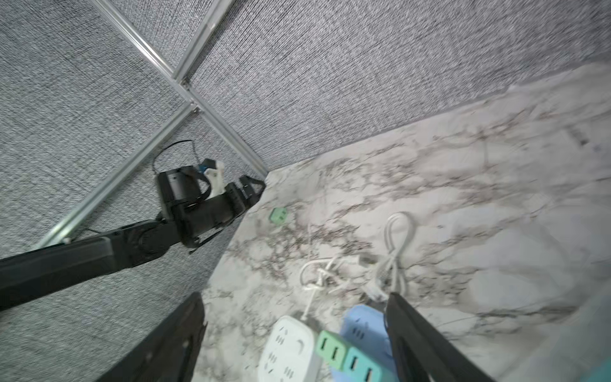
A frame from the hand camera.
**Question:** How far from the camera would you say pixel (269, 325) is in cm? Tell me briefly.
**Answer:** 44.9 cm from the camera.

**Question:** Tell me the distance from the viewpoint to pixel (142, 90). Give it in cm. Tell me briefly.
**Answer:** Somewhere near 73.0 cm.

**Question:** Quick check: how far is pixel (215, 112) from pixel (450, 256) in cm? Tell me briefly.
**Answer:** Approximately 87.8 cm.

**Question:** Please give distance of pixel (278, 201) from pixel (300, 280). Give it in cm. Tell me briefly.
**Answer:** Estimated: 33.5 cm.

